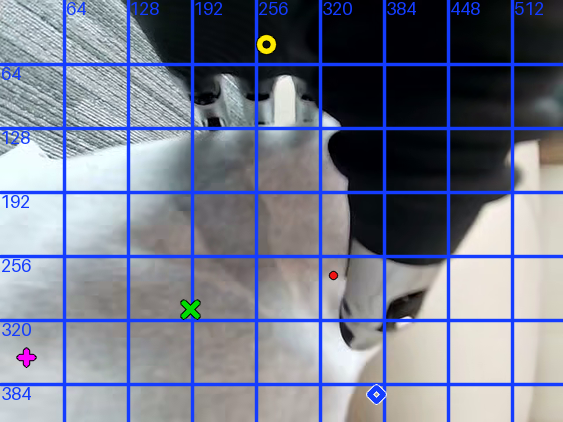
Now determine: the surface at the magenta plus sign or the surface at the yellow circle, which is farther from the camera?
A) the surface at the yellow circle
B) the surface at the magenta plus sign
B

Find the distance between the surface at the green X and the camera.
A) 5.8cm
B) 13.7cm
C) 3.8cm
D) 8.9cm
B

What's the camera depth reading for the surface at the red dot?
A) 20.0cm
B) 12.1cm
B

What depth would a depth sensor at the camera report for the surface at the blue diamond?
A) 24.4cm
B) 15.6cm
B

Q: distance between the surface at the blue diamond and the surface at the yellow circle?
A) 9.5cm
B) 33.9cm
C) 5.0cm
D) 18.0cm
D

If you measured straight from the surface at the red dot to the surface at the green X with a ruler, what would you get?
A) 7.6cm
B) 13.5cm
A

